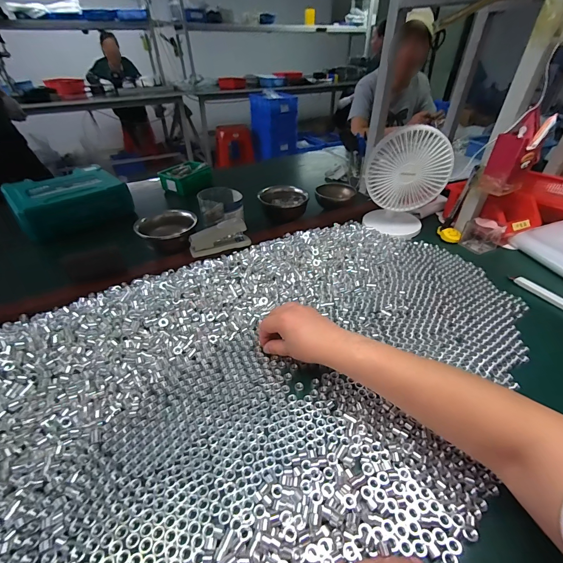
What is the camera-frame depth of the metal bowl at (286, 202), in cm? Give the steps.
Edge pixels: (257, 197), (309, 197)
True span across the view ≈ 13.3 cm
Apparent span = 309 − 257 = 52 px
Focal length ≈ 300 px
Depth = focal length × true span ÷ apparent span = 300 × 13.3 ÷ 52 = 76.7 cm
